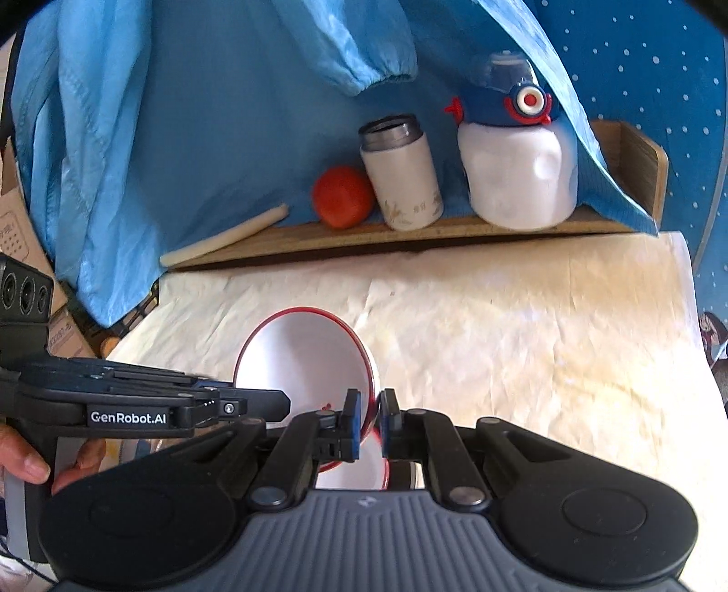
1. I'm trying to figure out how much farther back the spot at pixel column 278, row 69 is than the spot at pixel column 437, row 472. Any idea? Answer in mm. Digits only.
219
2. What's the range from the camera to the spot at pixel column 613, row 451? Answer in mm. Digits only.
182
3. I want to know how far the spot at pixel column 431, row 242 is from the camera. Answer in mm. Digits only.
394
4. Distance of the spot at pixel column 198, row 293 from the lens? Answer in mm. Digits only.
525
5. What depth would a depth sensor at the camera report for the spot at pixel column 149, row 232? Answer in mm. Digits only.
463
